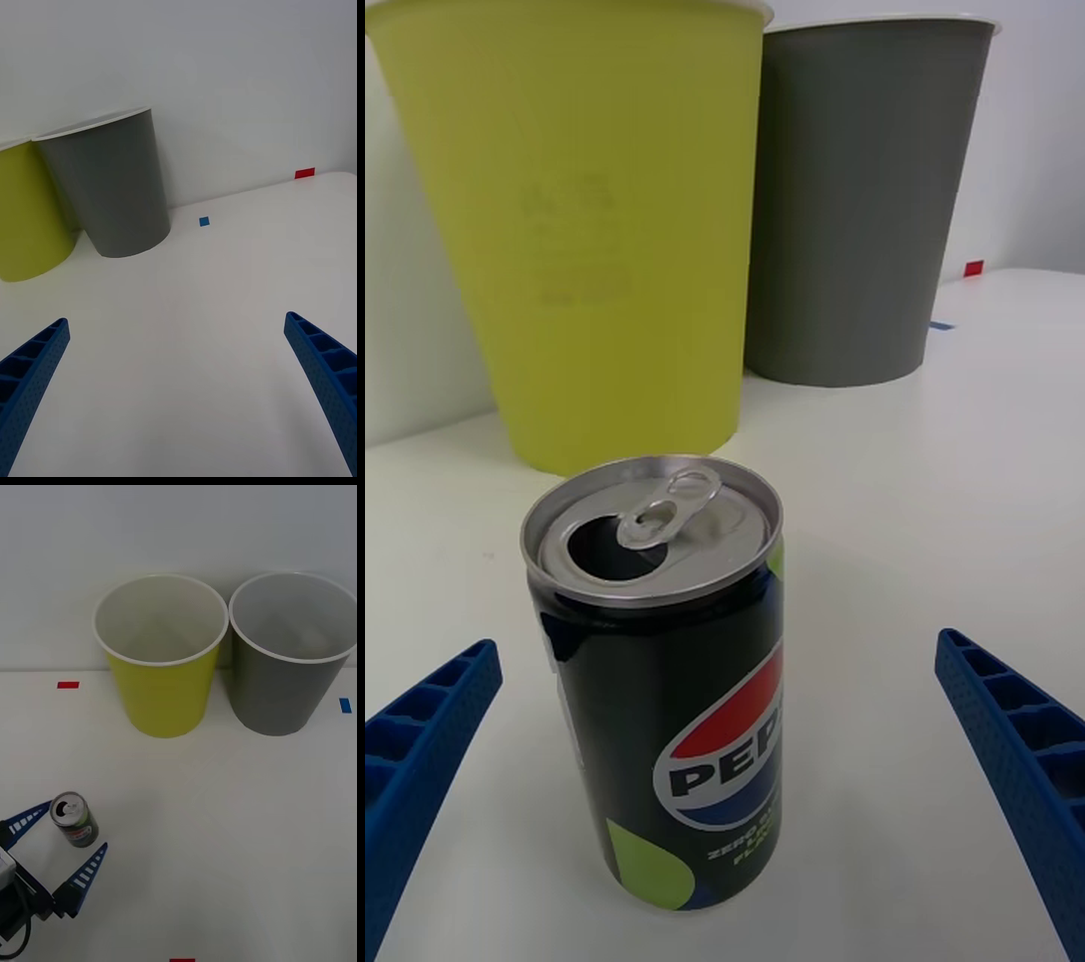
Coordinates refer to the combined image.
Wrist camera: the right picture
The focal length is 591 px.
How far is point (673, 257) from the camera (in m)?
0.297
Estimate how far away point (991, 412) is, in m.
0.408
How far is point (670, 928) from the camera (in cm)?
14.5
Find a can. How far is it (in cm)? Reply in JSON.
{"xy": [666, 677], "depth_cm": 10.5}
